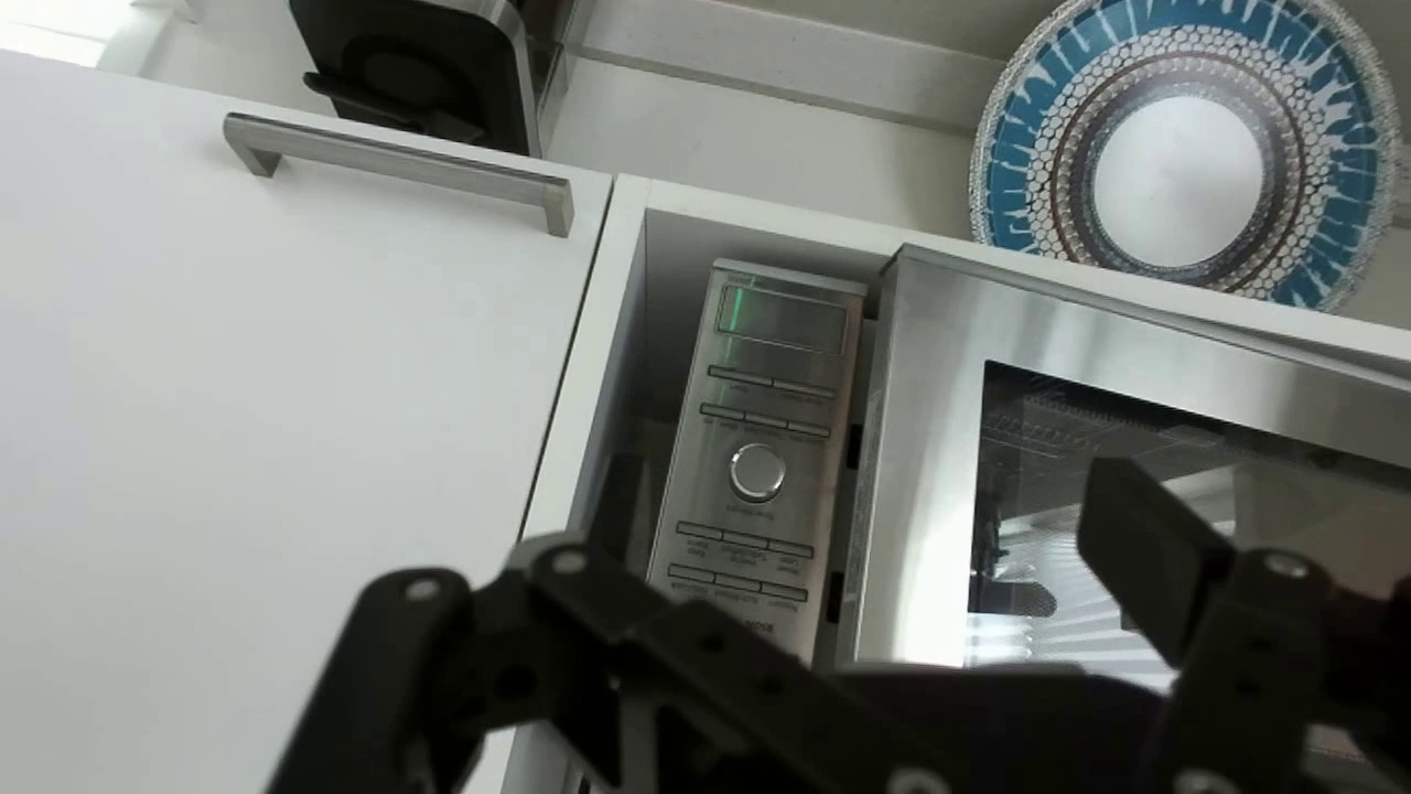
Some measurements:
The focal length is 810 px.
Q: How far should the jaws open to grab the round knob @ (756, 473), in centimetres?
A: Somewhere near 2.9 centimetres.
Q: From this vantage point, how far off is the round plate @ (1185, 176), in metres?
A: 0.773 metres.
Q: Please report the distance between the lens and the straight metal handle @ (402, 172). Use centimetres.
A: I'd estimate 39.9 centimetres.
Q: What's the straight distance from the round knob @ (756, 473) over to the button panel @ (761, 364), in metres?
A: About 0.059 metres, straight-line.
